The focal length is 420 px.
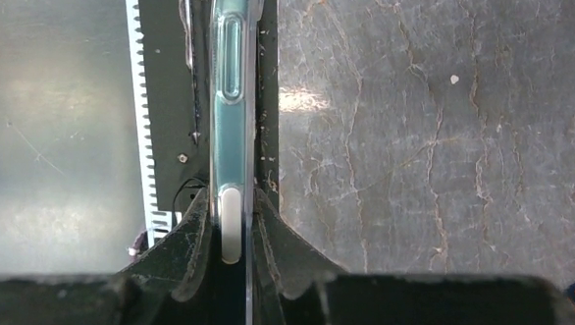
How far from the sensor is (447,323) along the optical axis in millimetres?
34

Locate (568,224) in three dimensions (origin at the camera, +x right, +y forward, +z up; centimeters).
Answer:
(23.7, 39.0, -5.2)

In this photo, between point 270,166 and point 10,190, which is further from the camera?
point 10,190

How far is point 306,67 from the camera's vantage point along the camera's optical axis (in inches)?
15.16

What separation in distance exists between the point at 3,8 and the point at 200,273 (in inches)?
18.94

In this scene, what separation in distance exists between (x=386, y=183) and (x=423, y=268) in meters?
0.093

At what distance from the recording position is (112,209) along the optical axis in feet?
1.535

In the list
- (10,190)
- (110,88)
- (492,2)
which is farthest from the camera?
(10,190)

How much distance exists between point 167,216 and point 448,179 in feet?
0.934

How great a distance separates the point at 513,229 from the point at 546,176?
0.054 m

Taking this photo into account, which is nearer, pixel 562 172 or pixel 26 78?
pixel 562 172

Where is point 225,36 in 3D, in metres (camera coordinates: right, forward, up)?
(-0.015, 0.098, 0.030)

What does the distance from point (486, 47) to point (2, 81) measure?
49.1cm

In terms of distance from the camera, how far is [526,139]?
374 millimetres

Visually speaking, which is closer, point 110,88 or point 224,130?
point 224,130

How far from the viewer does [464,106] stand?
0.374m

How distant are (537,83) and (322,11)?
182 mm

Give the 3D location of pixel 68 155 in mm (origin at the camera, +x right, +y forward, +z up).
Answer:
(-250, 456, 8)

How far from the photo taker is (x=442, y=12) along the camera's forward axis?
1.162 ft

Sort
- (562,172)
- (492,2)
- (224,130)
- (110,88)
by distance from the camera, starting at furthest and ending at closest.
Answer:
(110,88) > (562,172) > (492,2) > (224,130)

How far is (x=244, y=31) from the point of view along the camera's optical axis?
3.89 inches

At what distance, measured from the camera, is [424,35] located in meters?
0.362

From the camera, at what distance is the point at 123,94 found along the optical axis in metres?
0.422
